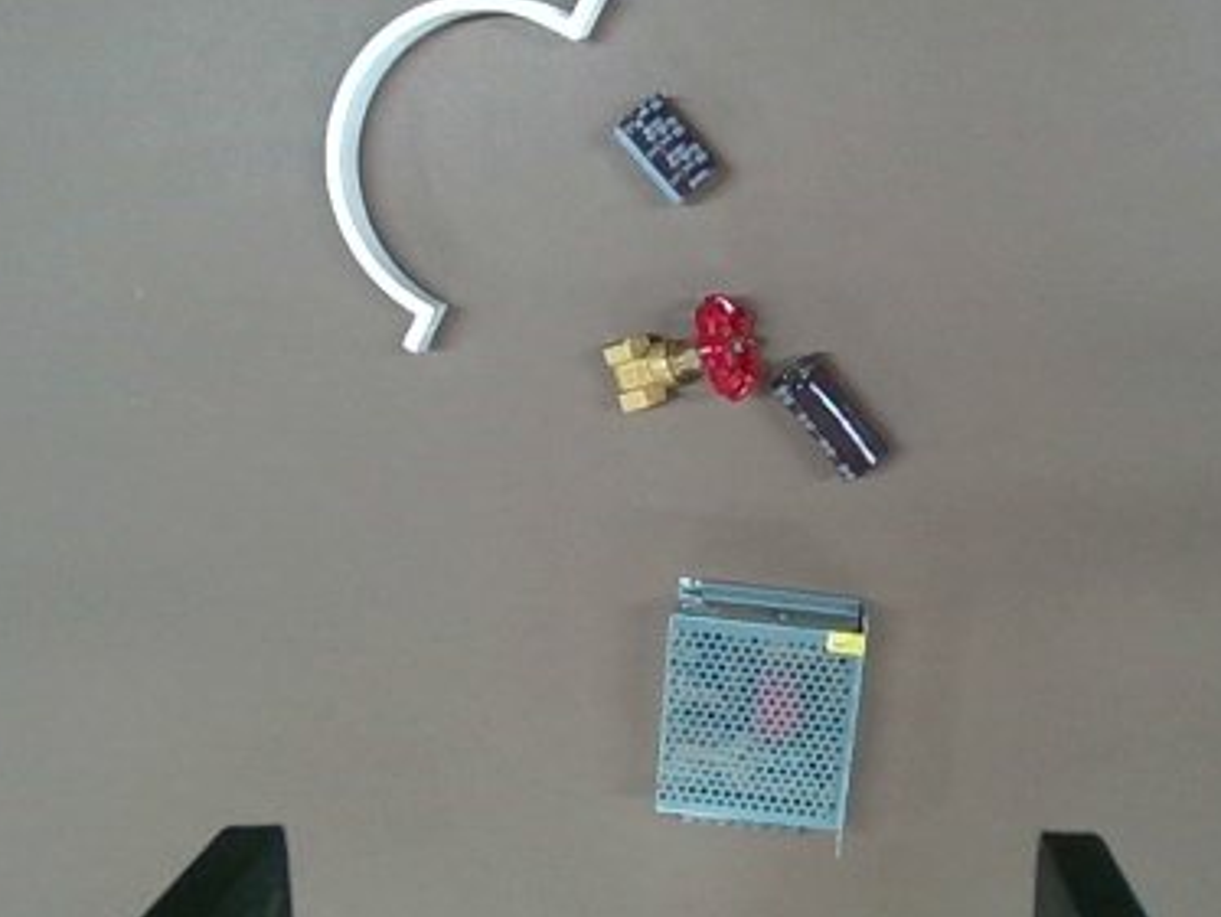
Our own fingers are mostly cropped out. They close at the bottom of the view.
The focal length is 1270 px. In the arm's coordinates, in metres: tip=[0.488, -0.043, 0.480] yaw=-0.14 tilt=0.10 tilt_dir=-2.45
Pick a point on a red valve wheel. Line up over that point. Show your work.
Red valve wheel: at (726, 341)
Spot straight below the gripper: (787, 391)
Error right in the image ≈ -0.028 m
Error up in the image ≈ 0.028 m
Image right, in the arm's axes = (cos(yaw), sin(yaw)) = (cos(-0.14), sin(-0.14)) = (0.990, -0.140)
Image up, in the arm's axes = (-sin(yaw), cos(yaw)) = (0.140, 0.990)
Move = error right × image right + error up × image up = -0.028 × (0.990, -0.140) + 0.028 × (0.140, 0.990) = (-0.024, 0.032) m
Target = tip + move = (0.488, -0.043) + (-0.024, 0.032) = (0.464, -0.011) m
Distance to move = √((-0.024)² + 0.032²) = 0.040 m
Lined up before moving (within 0.02 m)? 0.040 ≥ 0.02, so no
